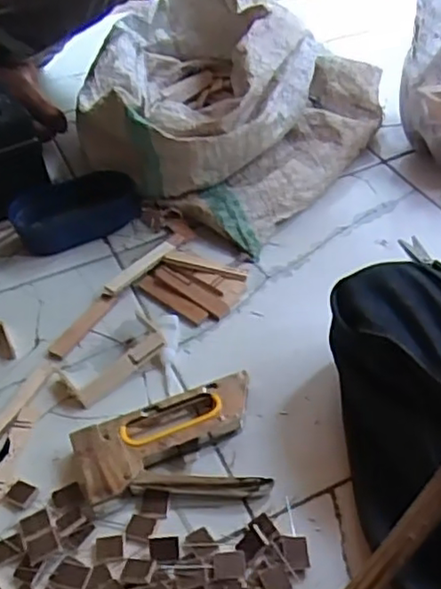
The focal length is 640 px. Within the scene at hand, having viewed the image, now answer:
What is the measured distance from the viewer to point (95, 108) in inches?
31.94

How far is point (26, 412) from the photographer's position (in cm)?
62.8

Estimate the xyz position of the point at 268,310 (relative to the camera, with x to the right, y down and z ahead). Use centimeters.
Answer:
(5.3, 1.8, 70.9)

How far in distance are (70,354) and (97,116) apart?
318 millimetres

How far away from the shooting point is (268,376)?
25.37 inches

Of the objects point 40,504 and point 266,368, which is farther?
point 266,368

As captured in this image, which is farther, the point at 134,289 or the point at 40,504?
the point at 134,289

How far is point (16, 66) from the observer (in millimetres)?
1024

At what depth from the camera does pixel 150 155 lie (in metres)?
0.770

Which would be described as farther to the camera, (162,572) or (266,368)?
(266,368)

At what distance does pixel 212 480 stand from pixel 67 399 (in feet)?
0.594

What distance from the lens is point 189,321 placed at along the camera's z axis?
704 millimetres

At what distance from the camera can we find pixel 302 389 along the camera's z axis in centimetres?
62.7

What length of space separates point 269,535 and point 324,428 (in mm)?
121

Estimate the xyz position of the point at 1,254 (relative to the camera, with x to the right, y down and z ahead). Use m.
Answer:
(-0.271, -0.050, 0.805)

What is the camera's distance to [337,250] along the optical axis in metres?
0.777

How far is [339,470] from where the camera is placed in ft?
1.831

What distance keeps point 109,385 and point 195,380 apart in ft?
0.281

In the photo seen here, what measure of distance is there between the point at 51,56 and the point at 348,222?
2.094 feet

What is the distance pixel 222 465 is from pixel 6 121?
50.3 centimetres

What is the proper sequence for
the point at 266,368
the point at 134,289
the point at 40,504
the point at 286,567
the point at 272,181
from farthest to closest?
the point at 272,181, the point at 134,289, the point at 266,368, the point at 40,504, the point at 286,567

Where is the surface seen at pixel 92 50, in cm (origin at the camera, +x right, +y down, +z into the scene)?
(-22.1, -42.0, 111.7)

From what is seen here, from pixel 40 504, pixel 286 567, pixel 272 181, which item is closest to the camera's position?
pixel 286 567
